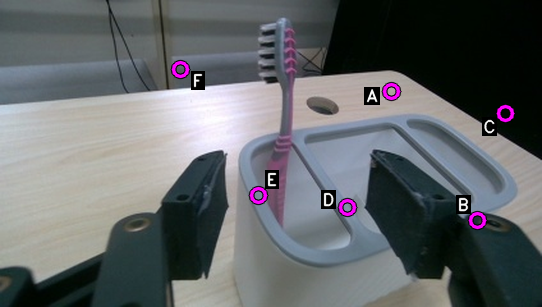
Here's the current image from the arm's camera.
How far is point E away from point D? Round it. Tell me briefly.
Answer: Just about 0.04 m.
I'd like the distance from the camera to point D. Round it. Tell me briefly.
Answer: Roughly 0.11 m.
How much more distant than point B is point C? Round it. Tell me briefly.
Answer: 0.89 m.
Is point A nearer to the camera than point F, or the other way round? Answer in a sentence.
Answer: That would be point A.
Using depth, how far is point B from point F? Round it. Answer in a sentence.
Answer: It's about 1.69 m.
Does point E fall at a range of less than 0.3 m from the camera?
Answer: Yep
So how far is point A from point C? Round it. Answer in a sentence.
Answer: I'd say 0.76 m.
